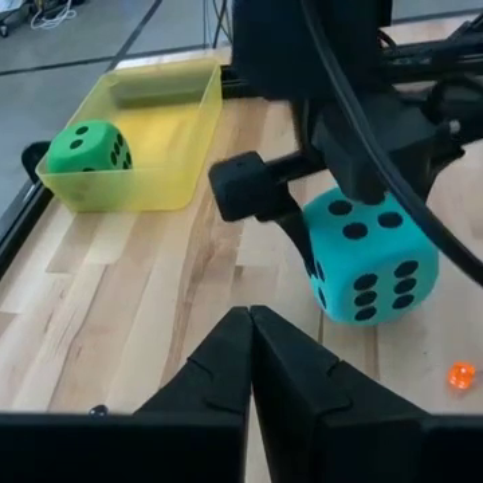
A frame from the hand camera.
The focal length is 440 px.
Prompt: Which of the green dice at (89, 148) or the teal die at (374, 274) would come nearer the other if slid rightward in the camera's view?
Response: the green dice

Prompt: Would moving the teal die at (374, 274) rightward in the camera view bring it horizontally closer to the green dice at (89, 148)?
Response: no

